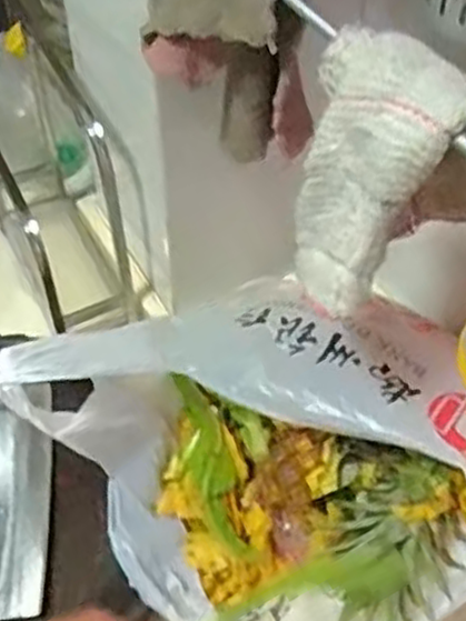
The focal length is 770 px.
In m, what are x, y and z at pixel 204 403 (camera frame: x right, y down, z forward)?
(-0.022, 0.071, 0.583)

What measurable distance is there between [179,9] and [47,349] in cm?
21.0

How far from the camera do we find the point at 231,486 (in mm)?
573

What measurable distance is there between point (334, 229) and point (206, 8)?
150mm

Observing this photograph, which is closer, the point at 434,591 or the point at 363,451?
the point at 434,591

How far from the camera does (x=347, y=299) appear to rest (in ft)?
1.240

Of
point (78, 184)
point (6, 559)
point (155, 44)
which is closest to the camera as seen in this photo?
point (155, 44)

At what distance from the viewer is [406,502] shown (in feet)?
1.615

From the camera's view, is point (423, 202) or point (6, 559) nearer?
point (423, 202)

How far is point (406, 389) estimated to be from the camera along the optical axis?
1.641ft

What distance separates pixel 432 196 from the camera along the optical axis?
0.401 meters

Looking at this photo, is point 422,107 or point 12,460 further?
point 12,460

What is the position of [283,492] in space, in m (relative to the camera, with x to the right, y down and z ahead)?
(0.036, 0.131, 0.557)

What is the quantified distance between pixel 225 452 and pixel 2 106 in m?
0.470

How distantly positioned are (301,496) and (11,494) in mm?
224

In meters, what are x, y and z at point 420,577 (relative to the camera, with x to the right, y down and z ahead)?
(0.122, 0.174, 0.507)

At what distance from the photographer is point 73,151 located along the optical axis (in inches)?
35.30

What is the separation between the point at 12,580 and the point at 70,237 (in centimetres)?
43.4

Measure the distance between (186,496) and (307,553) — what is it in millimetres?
96

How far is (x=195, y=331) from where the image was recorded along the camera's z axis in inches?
21.09

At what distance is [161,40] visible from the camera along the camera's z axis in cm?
44.6

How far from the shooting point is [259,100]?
18.96 inches

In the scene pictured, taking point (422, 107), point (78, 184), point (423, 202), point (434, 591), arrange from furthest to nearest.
point (78, 184) → point (434, 591) → point (423, 202) → point (422, 107)
